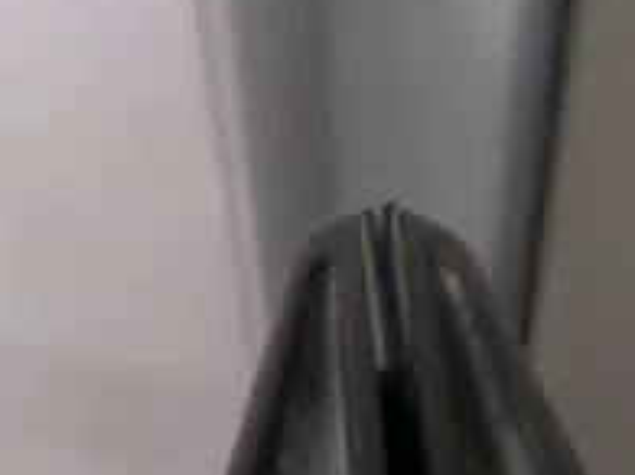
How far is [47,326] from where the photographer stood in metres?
0.954

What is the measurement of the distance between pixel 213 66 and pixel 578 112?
0.774ft

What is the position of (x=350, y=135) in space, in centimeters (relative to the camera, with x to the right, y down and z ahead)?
(3.1, -10.3, 109.9)

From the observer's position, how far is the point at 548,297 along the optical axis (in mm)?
841

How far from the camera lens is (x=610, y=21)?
64.3 centimetres

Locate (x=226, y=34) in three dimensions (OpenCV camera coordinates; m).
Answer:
(-0.058, -0.127, 0.681)

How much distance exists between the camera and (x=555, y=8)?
641mm

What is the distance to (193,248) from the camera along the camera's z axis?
850mm

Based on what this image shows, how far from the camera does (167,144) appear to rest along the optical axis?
759 mm

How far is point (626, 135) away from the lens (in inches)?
27.88

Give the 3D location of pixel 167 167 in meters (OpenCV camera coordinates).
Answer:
(-0.108, -0.050, 0.777)

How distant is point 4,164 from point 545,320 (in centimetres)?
43.5

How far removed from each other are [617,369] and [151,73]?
0.465 m

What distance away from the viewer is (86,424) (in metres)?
1.063

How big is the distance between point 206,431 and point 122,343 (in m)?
0.159

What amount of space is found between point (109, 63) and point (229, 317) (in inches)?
11.12

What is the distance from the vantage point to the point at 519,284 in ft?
2.732
